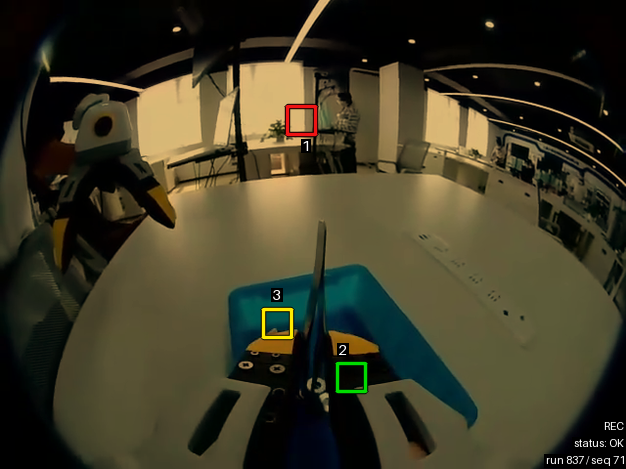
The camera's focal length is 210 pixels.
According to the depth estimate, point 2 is 6.4 centimetres from the camera.
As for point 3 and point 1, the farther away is point 1.
